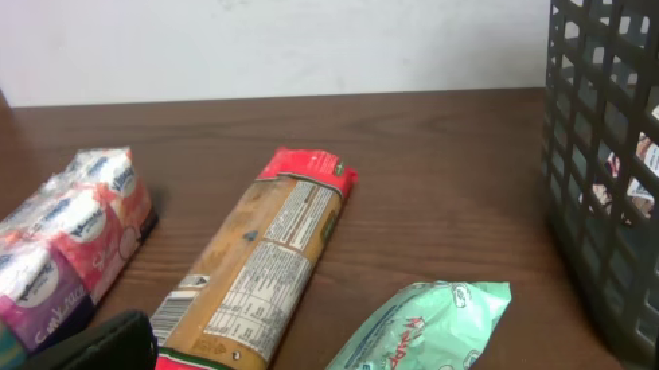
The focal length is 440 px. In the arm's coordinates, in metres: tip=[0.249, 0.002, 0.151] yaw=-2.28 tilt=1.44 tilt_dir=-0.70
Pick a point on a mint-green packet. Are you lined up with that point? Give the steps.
Mint-green packet: at (412, 350)
Going straight down, the gripper lands: below the picture
Offset right in the picture ≈ 0.020 m
Offset up in the picture ≈ 0.078 m
Picture right, in the arm's axes = (cos(yaw), sin(yaw)) = (cos(-2.28), sin(-2.28)) = (-0.651, -0.759)
Picture up, in the arm's axes = (-sin(yaw), cos(yaw)) = (0.759, -0.651)
Move = offset right * picture right + offset up * picture up = 0.020 * (-0.651, -0.759) + 0.078 * (0.759, -0.651) = (0.046, -0.066) m
Target = tip + move = (0.249, 0.002) + (0.046, -0.066) = (0.295, -0.064) m
Length of the move = sqrt(0.046^2 + (-0.066)^2) = 0.080 m
Lined up (within 0.02 m)? 0.080 >= 0.02, so no
